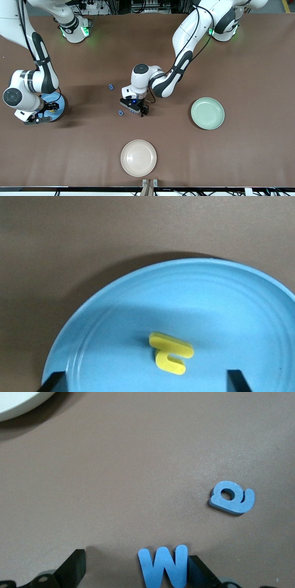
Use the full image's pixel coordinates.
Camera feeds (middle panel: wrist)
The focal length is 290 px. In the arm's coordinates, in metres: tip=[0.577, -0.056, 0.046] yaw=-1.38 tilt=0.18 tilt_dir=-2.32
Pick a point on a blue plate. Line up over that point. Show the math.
Blue plate: pixel (256, 315)
Going straight down, the gripper lands at: (144, 339)
Error right in the image ≈ 0.081 m
Error up in the image ≈ 0.014 m
Image right, in the arm's axes = (cos(yaw), sin(yaw)) = (cos(-1.38), sin(-1.38)) = (0.190, -0.982)
Image up, in the arm's axes = (-sin(yaw), cos(yaw)) = (0.982, 0.190)
Move = error right × image right + error up × image up = 0.081 × (0.190, -0.982) + 0.014 × (0.982, 0.190) = (0.029, -0.077) m
New position = tip + move = (0.577, -0.056) + (0.029, -0.077) = (0.606, -0.133) m
Distance to move = √(0.029² + (-0.077)²) = 0.082 m
Lined up before the move (within 0.02 m)? 0.082 ≥ 0.02, so no
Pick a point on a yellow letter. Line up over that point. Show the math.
Yellow letter: pixel (170, 352)
Going straight down, the gripper lands at: (144, 339)
Error right in the image ≈ 0.018 m
Error up in the image ≈ -0.008 m
Image right, in the arm's axes = (cos(yaw), sin(yaw)) = (cos(-1.38), sin(-1.38)) = (0.190, -0.982)
Image up, in the arm's axes = (-sin(yaw), cos(yaw)) = (0.982, 0.190)
Move = error right × image right + error up × image up = 0.018 × (0.190, -0.982) + (-0.008) × (0.982, 0.190) = (-0.004, -0.019) m
New position = tip + move = (0.577, -0.056) + (-0.004, -0.019) = (0.573, -0.075) m
Distance to move = √((-0.004)² + (-0.019)²) = 0.019 m
Lined up before the move (within 0.02 m)? 0.019 < 0.02, so yes
